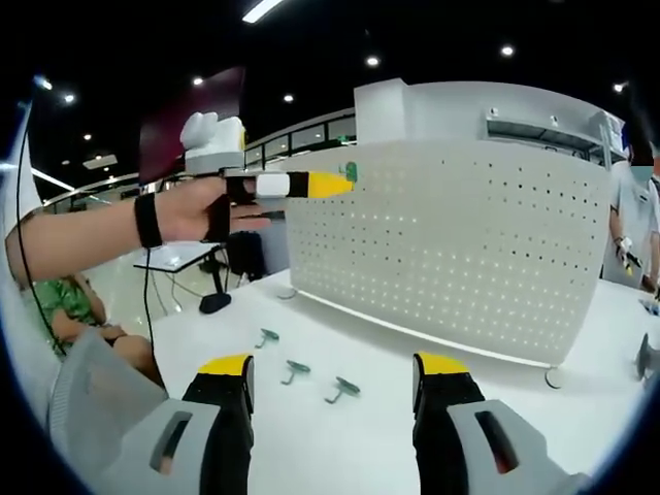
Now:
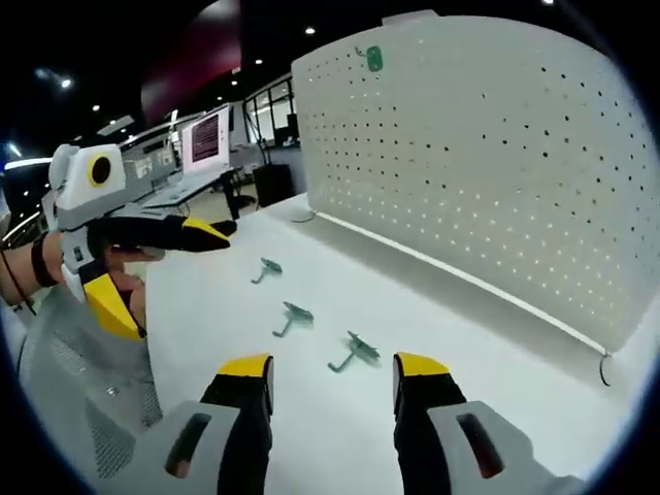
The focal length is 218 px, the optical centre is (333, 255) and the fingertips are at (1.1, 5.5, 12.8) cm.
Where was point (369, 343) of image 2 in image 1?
[351, 383]
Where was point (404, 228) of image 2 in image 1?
[377, 299]
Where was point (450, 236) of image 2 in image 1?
[416, 300]
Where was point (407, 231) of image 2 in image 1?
[380, 301]
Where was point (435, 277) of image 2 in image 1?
[405, 341]
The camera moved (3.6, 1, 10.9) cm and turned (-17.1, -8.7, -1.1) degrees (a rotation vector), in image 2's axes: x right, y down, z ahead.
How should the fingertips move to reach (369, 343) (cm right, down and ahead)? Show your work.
In image 1: (351, 383)
Lens distortion: too large to triangulate
Estimated depth ≈ 22.1 cm
Right of the camera ≈ 3.9 cm
Down from the camera ≈ 9.5 cm
From the fingertips = (right, down, depth) − fingertips = (3.9, 9.5, 22.1) − (1.1, 5.5, 12.8) = (2.8, 4.0, 9.3) cm
Between the fingers? no
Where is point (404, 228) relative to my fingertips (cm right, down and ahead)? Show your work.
In image 1: (377, 299)
Lens distortion: small
With the camera's turn undone = (377, 299) rotated by (17.1, 8.7, 1.1) degrees = (412, 235)
Parallax in x = 412 − 404 = 8 px, too small to triangulate
Estimated depth ≈ 33.7 cm
Right of the camera ≈ 11.5 cm
Down from the camera ≈ -4.3 cm
From the fingertips = (right, down, depth) − fingertips = (11.5, -4.3, 33.7) − (1.1, 5.5, 12.8) = (10.4, -9.8, 20.9) cm
Between the fingers? no
